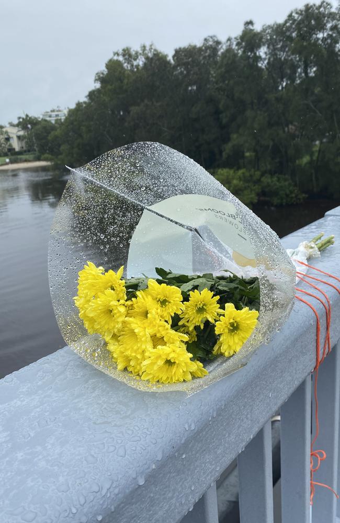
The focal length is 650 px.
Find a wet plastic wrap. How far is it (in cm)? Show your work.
Location: (161, 234)
Opposite edges: (59, 207), (293, 293)
Size in pixels = sqrt((293 - 59)^2 + (293 - 207)^2) = 249 px
Actual size: about 37.2 cm
Depth = focal length * actual size / size in pixels = 650 * 37.2 / 249 = 97.1 cm
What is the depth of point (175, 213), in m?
1.013
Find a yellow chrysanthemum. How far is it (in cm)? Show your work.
Location: (168, 364)
Opposite edges: (142, 368), (193, 361)
Size in pixels = sqrt((193 - 142)^2 + (368 - 361)^2) = 51 px
Actual size: about 6.3 cm
Depth = focal length * actual size / size in pixels = 650 * 6.3 / 51 = 80.3 cm
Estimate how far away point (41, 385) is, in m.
0.820
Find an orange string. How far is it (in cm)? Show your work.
Location: (318, 453)
Opposite edges: (312, 503), (316, 269)
Size in pixels = sqrt((316 - 312)^2 + (503 - 269)^2) = 234 px
Actual size: about 39.8 cm
Depth = focal length * actual size / size in pixels = 650 * 39.8 / 234 = 110.6 cm
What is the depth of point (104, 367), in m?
0.843
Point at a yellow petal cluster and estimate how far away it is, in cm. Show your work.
Location: (153, 324)
Opposite edges: (76, 304), (242, 344)
Size in pixels = sqrt((242 - 76)^2 + (344 - 304)^2) = 171 px
Actual size: about 21.9 cm
Depth = focal length * actual size / size in pixels = 650 * 21.9 / 171 = 83.2 cm
